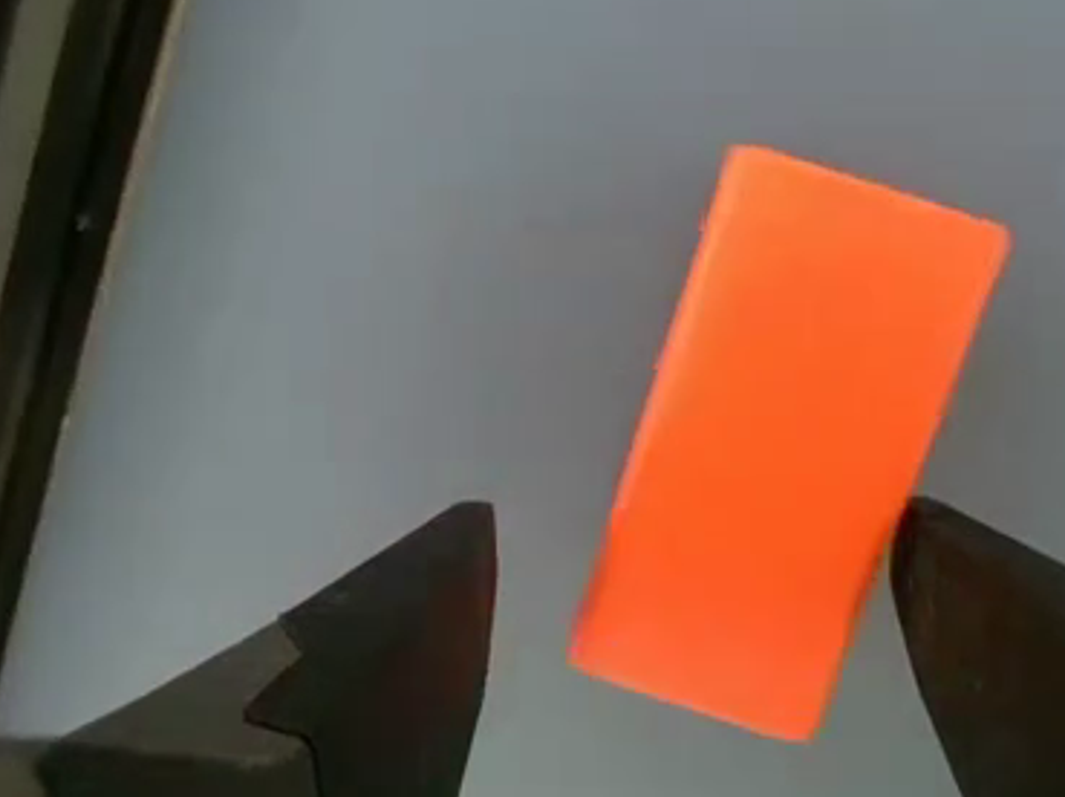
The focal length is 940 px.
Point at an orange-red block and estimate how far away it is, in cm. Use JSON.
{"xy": [847, 269], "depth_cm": 9.8}
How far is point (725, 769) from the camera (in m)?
0.140
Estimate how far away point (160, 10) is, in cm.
12.6
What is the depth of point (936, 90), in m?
0.120
